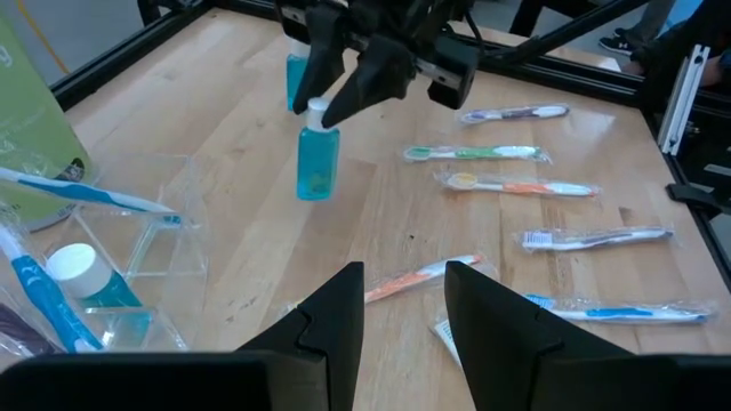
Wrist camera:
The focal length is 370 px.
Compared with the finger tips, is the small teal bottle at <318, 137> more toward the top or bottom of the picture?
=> The small teal bottle at <318, 137> is closer to the top edge than the finger tips.
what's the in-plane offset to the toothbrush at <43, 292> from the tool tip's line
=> Lining the jaws up with the toothbrush at <43, 292> requires a translation of 163 mm to the left and 40 mm down.
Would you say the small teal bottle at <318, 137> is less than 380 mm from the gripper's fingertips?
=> Yep.
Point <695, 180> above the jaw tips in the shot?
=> Yep.
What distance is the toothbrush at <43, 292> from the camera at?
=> From the viewpoint of this photo, the toothbrush at <43, 292> is 172 mm away.
